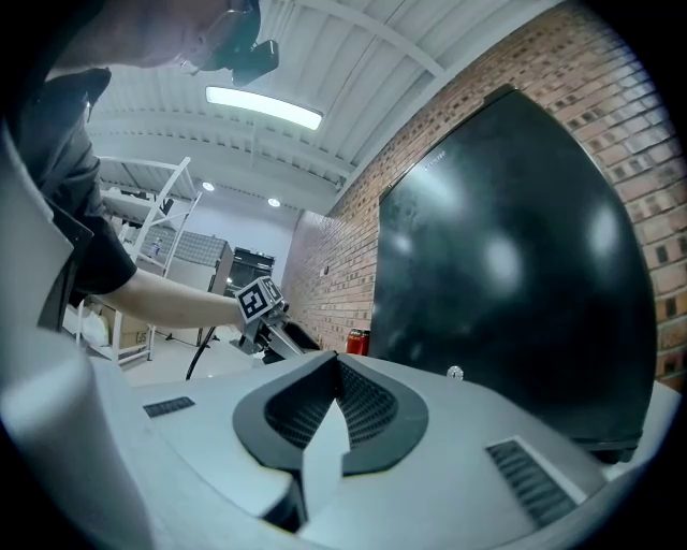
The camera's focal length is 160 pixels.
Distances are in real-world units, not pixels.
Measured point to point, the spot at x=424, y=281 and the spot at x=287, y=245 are 5.32 m apart.
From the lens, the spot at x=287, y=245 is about 5.11 m away.
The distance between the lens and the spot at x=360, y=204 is 1.47 m.
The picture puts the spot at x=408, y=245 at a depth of 0.28 m.
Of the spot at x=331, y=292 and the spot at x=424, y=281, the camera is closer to the spot at x=424, y=281.
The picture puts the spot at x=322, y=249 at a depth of 2.21 m.
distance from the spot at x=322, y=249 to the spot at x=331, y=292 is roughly 0.83 m
